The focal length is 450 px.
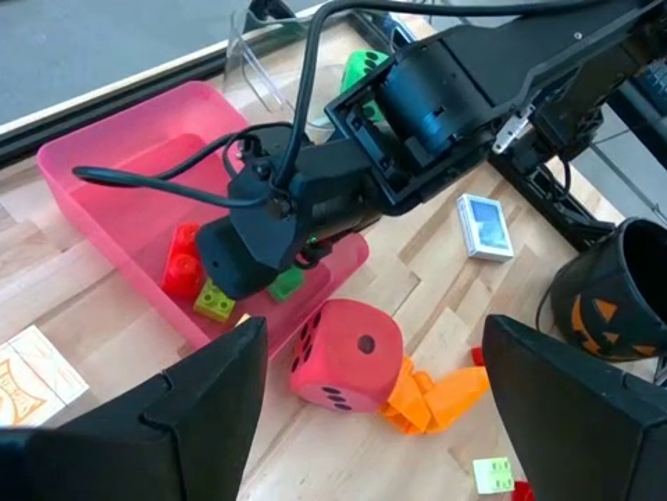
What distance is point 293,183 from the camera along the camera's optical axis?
0.249 m

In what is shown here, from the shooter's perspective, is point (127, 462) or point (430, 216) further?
point (430, 216)

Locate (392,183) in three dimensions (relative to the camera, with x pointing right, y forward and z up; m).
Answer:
(0.036, 0.271, 0.040)

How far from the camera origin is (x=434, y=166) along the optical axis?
26.6 centimetres

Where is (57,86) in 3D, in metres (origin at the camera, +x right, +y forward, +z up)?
(-0.863, 1.410, 0.511)

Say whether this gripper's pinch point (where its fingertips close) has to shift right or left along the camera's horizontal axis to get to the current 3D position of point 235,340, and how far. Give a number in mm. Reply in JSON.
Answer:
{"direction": "left", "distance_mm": 31}

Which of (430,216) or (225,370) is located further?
(430,216)

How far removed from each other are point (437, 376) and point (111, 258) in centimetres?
35.4

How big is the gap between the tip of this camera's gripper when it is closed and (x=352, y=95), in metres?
0.201

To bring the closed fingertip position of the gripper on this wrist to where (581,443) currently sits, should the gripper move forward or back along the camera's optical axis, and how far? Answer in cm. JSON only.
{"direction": "back", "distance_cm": 3.9}

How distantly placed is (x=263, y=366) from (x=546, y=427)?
0.192 ft

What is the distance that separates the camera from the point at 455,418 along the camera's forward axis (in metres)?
0.450

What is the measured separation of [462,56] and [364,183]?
3.59 inches

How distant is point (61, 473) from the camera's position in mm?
39

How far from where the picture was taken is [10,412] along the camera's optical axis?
318 millimetres

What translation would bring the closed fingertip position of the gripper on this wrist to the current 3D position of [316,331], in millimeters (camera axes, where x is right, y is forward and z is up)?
(-26, 280, -50)

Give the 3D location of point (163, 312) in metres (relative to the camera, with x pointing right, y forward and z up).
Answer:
(-0.148, 0.392, -0.054)

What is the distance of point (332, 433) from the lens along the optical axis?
1.391 feet

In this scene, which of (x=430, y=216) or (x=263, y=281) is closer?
(x=263, y=281)

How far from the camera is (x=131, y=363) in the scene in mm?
380

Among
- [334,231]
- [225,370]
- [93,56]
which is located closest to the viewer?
[225,370]

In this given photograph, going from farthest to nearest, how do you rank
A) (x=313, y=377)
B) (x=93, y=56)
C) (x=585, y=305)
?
1. (x=93, y=56)
2. (x=585, y=305)
3. (x=313, y=377)

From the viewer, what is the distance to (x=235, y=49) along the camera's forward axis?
0.475 m

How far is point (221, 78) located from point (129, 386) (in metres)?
0.380

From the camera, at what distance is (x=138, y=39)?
1624mm

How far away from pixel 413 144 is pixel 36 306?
329 millimetres

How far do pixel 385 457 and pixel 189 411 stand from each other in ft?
1.370
